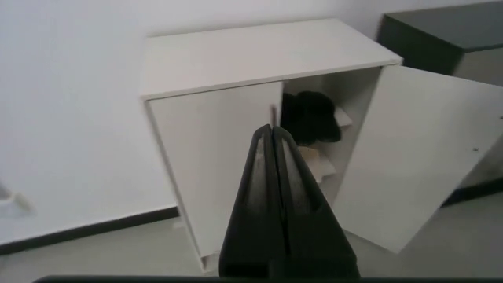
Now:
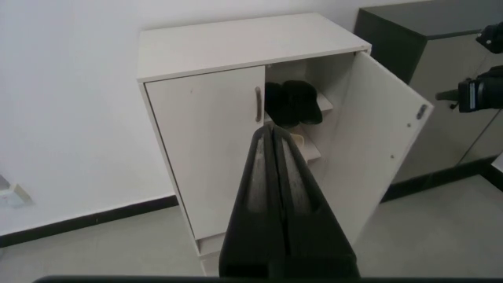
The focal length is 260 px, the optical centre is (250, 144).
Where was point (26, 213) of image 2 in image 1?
[26, 222]
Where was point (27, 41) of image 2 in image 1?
[25, 47]
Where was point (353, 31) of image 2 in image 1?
[375, 39]
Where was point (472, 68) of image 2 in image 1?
out of view
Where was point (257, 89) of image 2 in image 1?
[272, 106]
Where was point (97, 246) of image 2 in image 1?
[98, 257]
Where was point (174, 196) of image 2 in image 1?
[176, 208]
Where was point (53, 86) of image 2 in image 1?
[53, 95]
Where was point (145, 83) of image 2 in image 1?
[149, 101]
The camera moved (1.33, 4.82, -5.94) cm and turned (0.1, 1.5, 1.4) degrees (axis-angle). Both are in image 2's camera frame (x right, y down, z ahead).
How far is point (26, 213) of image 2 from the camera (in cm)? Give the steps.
Same point in image 1: (26, 222)
Lens distortion: small
With the camera's turn undone = (26, 222) rotated by (-0.1, -1.5, -1.4) degrees = (16, 230)
Disparity in y = 230 − 213 = 17 px
Pixels from centre = 230 − 144 = 86 px
Depth = (focal length × move down − pixels from centre × move ahead) ÷ disparity = (260 × 4.82 − 86 × (-5.94)) ÷ 17 = (1253.2 − (-510.84)) ÷ 17 = 1764.04 ÷ 17 = 103.8 cm
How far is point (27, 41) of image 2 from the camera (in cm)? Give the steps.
Same point in image 1: (25, 47)
Lens distortion: small
With the camera's turn undone = (25, 47) rotated by (-0.1, -1.5, -1.4) degrees = (11, 51)
Disparity in x = 11 − 27 = -16 px
Pixels from centre = 11 − 250 = -239 px
Depth = (focal length × move right − pixels from centre × move ahead) ÷ disparity = (260 × 1.33 − (-239) × (-5.94)) ÷ (-16) = (345.8 − 1419.66) ÷ (-16) = -1073.86 ÷ (-16) = 67.1 cm
